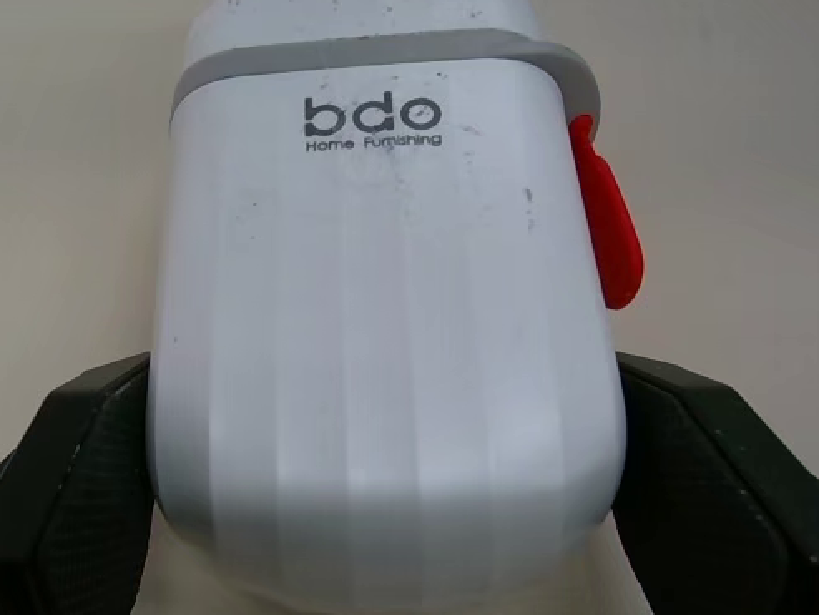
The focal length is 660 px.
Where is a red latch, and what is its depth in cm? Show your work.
Position in the image: (617, 245)
Opposite edges: (588, 115), (629, 302)
Apparent span = √((629 - 588)² + (302 - 115)²) = 191 px
Actual span ≈ 3.0 cm
Distance from the camera = focal length · actual span / apparent span = 660 · 3.0 / 191 = 10.4 cm
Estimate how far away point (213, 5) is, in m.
0.10
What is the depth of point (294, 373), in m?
0.07
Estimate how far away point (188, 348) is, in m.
0.08
